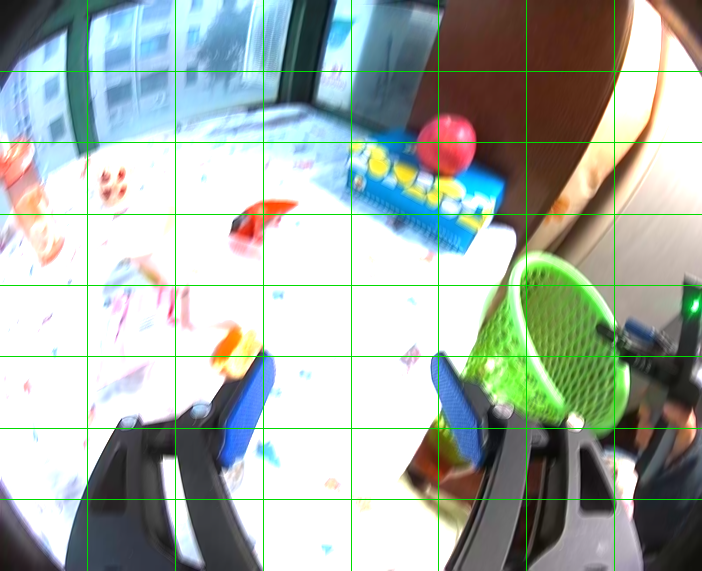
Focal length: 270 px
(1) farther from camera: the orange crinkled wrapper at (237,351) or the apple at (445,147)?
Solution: The apple
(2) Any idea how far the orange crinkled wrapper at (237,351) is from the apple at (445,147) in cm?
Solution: 32.7 cm
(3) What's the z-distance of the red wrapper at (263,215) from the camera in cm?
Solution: 24.0 cm
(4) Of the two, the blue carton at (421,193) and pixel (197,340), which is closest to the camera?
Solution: Pixel (197,340)
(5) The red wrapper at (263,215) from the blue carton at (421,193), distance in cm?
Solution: 20.9 cm
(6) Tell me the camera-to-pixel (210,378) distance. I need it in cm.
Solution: 20.8 cm
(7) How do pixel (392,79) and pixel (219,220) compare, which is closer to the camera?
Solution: Pixel (219,220)
